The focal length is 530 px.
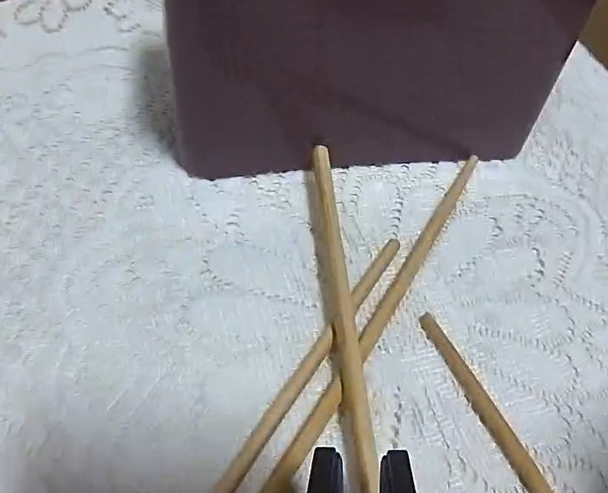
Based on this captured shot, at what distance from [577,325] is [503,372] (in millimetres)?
47

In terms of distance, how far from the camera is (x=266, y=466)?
0.506ft

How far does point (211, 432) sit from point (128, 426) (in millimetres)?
28

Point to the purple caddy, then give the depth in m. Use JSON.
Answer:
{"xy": [371, 63], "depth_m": 0.203}

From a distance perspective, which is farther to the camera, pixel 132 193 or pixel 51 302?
pixel 132 193

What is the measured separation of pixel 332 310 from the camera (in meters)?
0.192

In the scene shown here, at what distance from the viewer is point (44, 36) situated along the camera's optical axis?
0.306m

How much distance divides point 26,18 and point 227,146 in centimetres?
22.2

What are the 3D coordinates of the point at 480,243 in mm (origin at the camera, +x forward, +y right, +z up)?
(224, 77, 2)

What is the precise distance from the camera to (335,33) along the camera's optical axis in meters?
0.189

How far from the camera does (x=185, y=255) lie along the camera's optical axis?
0.671ft

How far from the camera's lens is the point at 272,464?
15.5 cm

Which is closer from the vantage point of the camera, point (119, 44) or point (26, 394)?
point (26, 394)

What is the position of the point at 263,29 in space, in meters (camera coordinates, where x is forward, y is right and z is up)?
(0.181, -0.016, 0.080)

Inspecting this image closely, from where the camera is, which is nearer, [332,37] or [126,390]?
[126,390]

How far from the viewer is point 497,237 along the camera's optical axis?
227 millimetres

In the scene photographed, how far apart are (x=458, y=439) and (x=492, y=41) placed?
16.2 centimetres

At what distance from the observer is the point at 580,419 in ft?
0.565
